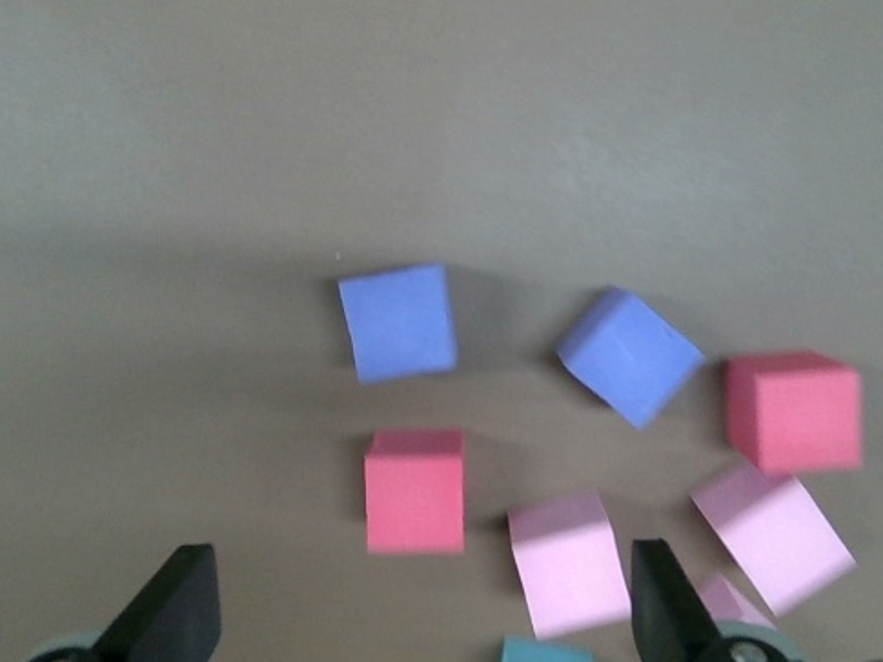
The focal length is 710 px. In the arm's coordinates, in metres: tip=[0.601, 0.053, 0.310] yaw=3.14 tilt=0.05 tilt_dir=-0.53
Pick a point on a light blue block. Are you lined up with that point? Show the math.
Light blue block: at (623, 353)
Going straight down, the gripper lands at: (470, 339)
Error right in the image: about 0.092 m
Error up in the image: about -0.001 m
Image right, in the arm's axes = (cos(yaw), sin(yaw)) = (cos(3.14), sin(3.14)) = (-1.000, 0.002)
Image up, in the arm's axes = (-sin(yaw), cos(yaw)) = (-0.002, -1.000)
Move = error right * image right + error up * image up = 0.092 * (-1.000, 0.002) + (-0.001) * (-0.002, -1.000) = (-0.092, 0.001) m
Goal = tip + move = (0.601, 0.053) + (-0.092, 0.001) = (0.509, 0.054) m
Length of the move = sqrt((-0.092)^2 + 0.001^2) = 0.092 m
Lined up (within 0.02 m)? 0.092 >= 0.02, so no
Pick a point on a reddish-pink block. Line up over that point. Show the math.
Reddish-pink block: at (414, 468)
Going straight down, the gripper lands at: (470, 339)
Error right in the image: about -0.033 m
Error up in the image: about -0.069 m
Image right, in the arm's axes = (cos(yaw), sin(yaw)) = (cos(3.14), sin(3.14)) = (-1.000, 0.002)
Image up, in the arm's axes = (-sin(yaw), cos(yaw)) = (-0.002, -1.000)
Move = error right * image right + error up * image up = -0.033 * (-1.000, 0.002) + (-0.069) * (-0.002, -1.000) = (0.033, 0.069) m
Goal = tip + move = (0.601, 0.053) + (0.033, 0.069) = (0.634, 0.122) m
Length of the move = sqrt(0.033^2 + 0.069^2) = 0.076 m
Already lined up (within 0.02 m)? 0.076 >= 0.02, so no
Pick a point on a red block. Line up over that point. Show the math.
Red block: at (792, 401)
Going straight down, the gripper lands at: (470, 339)
Error right in the image: about 0.193 m
Error up in the image: about -0.031 m
Image right, in the arm's axes = (cos(yaw), sin(yaw)) = (cos(3.14), sin(3.14)) = (-1.000, 0.002)
Image up, in the arm's axes = (-sin(yaw), cos(yaw)) = (-0.002, -1.000)
Move = error right * image right + error up * image up = 0.193 * (-1.000, 0.002) + (-0.031) * (-0.002, -1.000) = (-0.193, 0.031) m
Goal = tip + move = (0.601, 0.053) + (-0.193, 0.031) = (0.408, 0.084) m
Length of the move = sqrt((-0.193)^2 + 0.031^2) = 0.195 m
Already lined up (within 0.02 m)? 0.195 >= 0.02, so no
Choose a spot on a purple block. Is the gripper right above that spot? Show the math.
Purple block: at (769, 522)
Going straight down, the gripper lands at: (470, 339)
Error right in the image: about 0.181 m
Error up in the image: about -0.106 m
Image right, in the arm's axes = (cos(yaw), sin(yaw)) = (cos(3.14), sin(3.14)) = (-1.000, 0.002)
Image up, in the arm's axes = (-sin(yaw), cos(yaw)) = (-0.002, -1.000)
Move = error right * image right + error up * image up = 0.181 * (-1.000, 0.002) + (-0.106) * (-0.002, -1.000) = (-0.181, 0.106) m
Goal = tip + move = (0.601, 0.053) + (-0.181, 0.106) = (0.420, 0.159) m
Length of the move = sqrt((-0.181)^2 + 0.106^2) = 0.210 m
Lined up (within 0.02 m)? 0.210 >= 0.02, so no
